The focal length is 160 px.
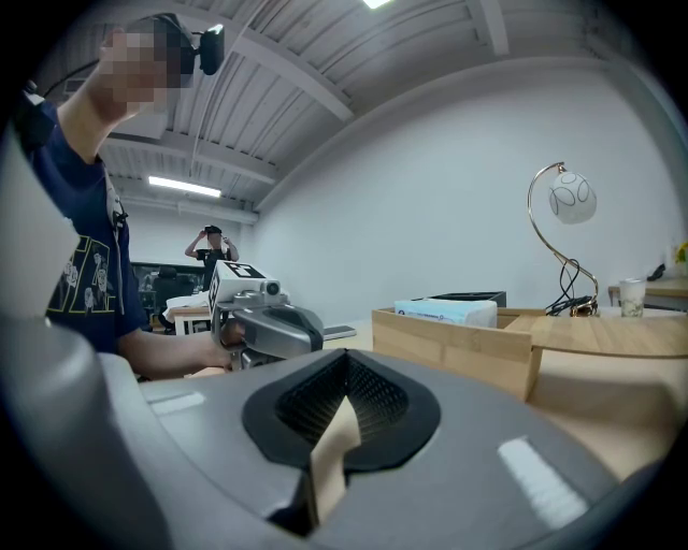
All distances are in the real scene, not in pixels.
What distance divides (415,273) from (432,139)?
1209mm

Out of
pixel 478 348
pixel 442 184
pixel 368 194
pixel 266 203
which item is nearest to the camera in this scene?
pixel 478 348

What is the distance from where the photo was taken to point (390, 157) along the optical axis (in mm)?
1385

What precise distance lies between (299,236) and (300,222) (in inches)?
8.30

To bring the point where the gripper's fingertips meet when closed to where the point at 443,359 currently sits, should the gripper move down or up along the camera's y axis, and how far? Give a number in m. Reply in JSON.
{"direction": "down", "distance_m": 0.058}

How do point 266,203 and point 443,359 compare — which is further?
point 266,203

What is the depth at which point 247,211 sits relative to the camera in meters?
3.59

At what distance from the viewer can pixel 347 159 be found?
68.96 inches

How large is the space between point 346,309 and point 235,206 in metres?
3.95

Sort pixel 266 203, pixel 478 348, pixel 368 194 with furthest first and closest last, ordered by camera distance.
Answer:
pixel 266 203
pixel 368 194
pixel 478 348

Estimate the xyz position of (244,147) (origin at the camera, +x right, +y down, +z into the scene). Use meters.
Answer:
(-1.733, -2.088, 2.154)

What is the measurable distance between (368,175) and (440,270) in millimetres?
1180

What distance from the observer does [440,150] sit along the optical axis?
1.07 metres

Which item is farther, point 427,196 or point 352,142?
point 352,142

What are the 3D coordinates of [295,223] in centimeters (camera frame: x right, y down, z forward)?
(-77.1, -68.7, 240.5)

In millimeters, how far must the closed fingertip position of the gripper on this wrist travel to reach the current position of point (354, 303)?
1551

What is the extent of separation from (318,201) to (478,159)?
1799 millimetres

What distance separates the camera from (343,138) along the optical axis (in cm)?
181.7

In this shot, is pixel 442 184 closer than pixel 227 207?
Yes

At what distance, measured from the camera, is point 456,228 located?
1.04 m

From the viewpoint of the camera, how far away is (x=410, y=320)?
8.88 inches

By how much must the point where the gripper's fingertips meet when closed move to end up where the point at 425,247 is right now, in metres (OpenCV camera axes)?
(0.637, -0.216, 1.086)

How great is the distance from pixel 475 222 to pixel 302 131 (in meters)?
2.65

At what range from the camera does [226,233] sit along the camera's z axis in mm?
3601

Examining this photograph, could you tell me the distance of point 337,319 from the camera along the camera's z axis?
176.7cm

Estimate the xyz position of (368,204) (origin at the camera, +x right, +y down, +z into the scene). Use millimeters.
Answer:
(233, -637, 1551)

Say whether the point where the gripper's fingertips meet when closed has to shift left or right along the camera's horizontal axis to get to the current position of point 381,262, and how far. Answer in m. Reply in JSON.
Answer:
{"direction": "right", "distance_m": 0.335}
